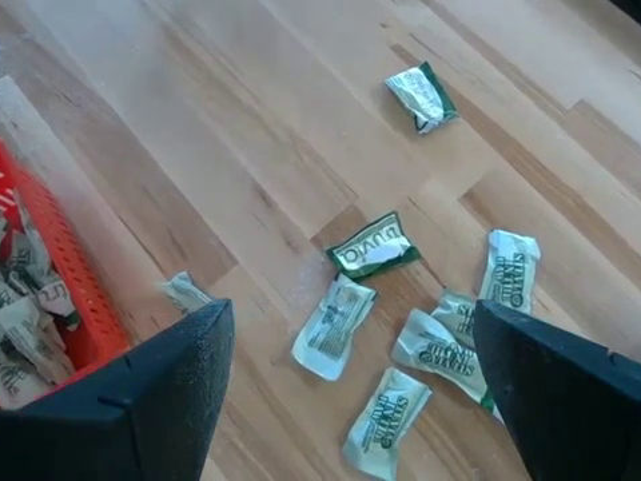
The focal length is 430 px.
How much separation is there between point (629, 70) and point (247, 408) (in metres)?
0.34

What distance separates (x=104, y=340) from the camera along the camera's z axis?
9.33 inches

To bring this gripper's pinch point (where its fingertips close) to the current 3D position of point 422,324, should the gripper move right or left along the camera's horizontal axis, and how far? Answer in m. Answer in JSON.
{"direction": "right", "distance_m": 0.052}

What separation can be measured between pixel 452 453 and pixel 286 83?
0.869 feet

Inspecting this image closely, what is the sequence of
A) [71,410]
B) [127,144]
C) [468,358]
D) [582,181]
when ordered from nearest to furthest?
[71,410]
[468,358]
[582,181]
[127,144]

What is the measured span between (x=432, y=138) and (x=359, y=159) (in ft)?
0.17

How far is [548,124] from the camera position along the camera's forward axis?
292 millimetres

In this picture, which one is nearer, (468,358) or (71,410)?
(71,410)

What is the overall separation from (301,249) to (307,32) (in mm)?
162

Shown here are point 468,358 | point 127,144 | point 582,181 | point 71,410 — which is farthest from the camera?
point 127,144

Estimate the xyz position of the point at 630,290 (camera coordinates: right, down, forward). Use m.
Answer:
(0.192, 0.031, 0.268)

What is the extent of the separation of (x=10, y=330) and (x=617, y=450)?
0.963 ft

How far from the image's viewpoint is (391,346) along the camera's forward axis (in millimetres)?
269

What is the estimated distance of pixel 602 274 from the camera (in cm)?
27.0

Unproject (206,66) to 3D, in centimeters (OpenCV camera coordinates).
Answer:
(-8.4, -12.8, 31.7)

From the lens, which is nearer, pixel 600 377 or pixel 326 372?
pixel 600 377

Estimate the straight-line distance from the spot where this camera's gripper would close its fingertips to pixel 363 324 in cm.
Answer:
16.8

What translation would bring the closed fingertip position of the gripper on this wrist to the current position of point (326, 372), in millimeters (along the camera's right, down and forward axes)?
(-6, 61, 154)

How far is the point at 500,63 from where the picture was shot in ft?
1.00

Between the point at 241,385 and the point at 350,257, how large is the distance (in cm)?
10.5

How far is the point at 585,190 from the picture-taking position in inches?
11.10

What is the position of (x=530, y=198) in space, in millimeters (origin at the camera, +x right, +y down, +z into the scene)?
(137, -27, 283)

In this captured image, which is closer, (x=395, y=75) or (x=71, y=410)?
(x=71, y=410)

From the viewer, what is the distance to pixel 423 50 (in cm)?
30.9

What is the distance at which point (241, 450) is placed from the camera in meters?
0.26

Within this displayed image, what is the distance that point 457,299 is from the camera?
0.26 meters

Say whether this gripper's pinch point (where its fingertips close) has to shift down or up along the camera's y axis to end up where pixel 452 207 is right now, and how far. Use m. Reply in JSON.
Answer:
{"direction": "up", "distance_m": 0.040}
